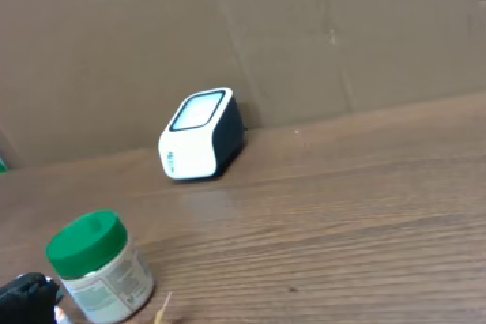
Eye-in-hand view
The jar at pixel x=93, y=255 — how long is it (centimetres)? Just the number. 9.7
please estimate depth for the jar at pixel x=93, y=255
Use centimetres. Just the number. 36.7
